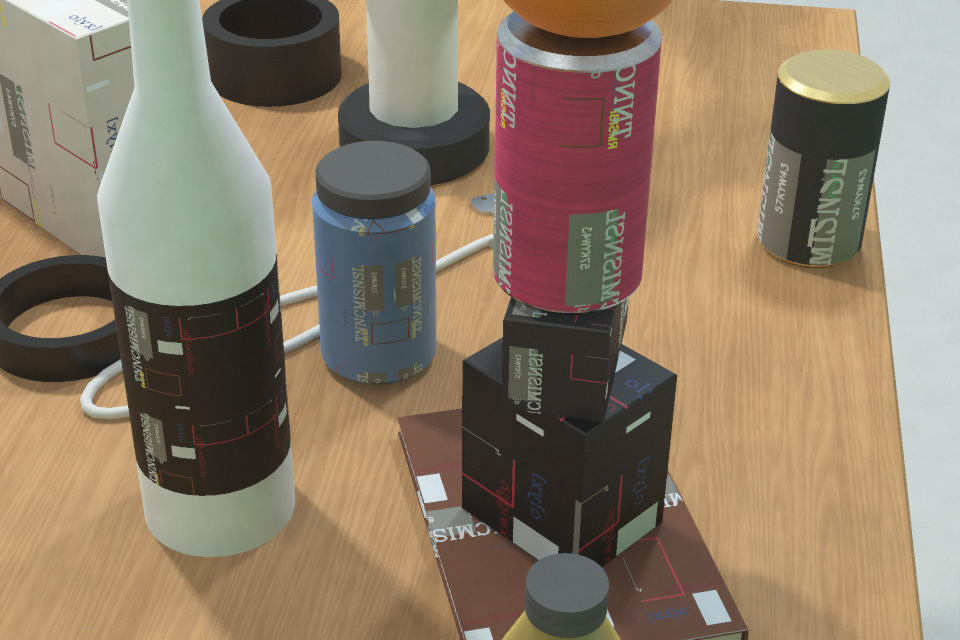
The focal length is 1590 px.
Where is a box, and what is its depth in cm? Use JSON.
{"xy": [568, 461], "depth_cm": 71.4}
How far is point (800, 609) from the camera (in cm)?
75.6
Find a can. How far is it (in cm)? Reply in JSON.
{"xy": [822, 157], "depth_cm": 94.6}
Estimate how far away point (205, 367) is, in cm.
71.4
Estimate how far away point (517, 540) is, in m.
0.770
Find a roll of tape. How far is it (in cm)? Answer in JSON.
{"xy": [63, 350], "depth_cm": 88.2}
